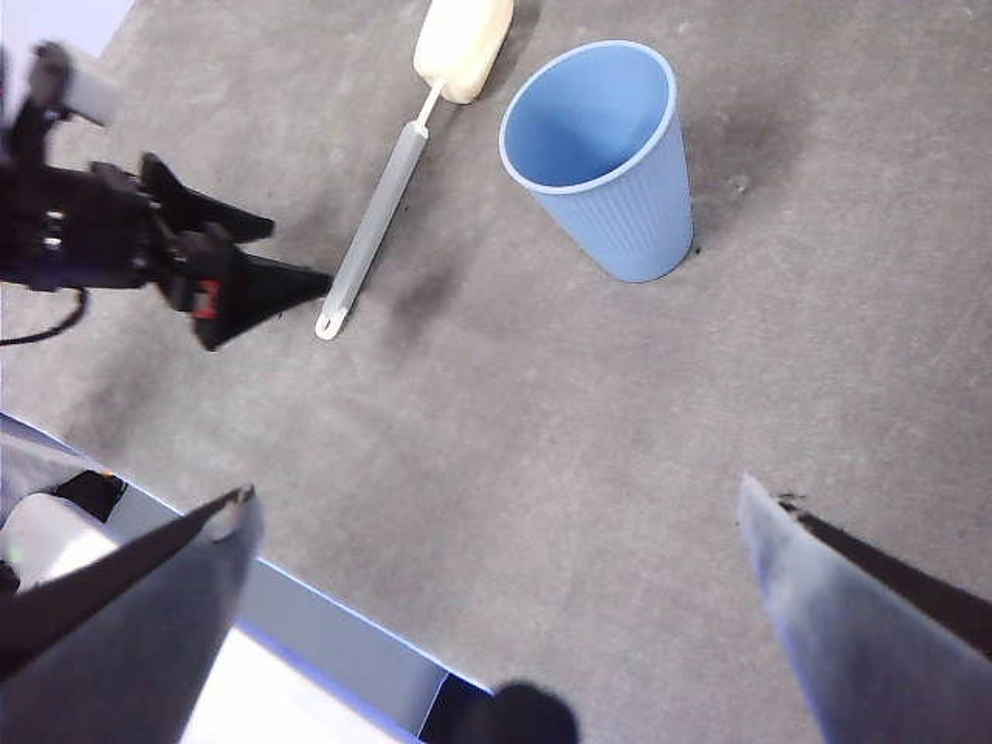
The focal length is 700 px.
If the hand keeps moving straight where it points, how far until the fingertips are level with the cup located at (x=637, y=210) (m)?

About 0.210 m along the axis.

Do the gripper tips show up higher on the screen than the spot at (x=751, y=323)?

No.

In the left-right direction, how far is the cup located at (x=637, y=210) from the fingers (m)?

Just about 0.060 m right.

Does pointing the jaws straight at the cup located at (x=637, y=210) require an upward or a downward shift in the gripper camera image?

Up, as the camera sees it.

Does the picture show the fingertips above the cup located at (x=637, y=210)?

No.

